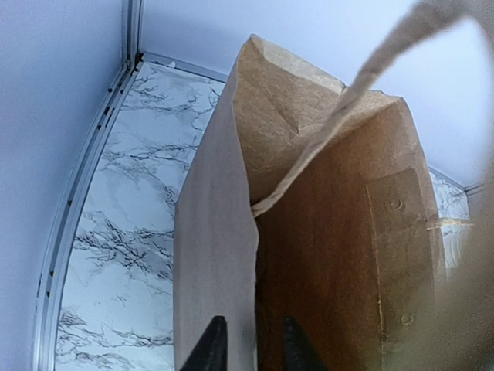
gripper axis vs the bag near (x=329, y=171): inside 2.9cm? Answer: No.
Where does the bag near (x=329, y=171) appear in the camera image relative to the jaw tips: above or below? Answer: Above.
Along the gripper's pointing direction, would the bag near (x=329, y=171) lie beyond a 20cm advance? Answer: No.
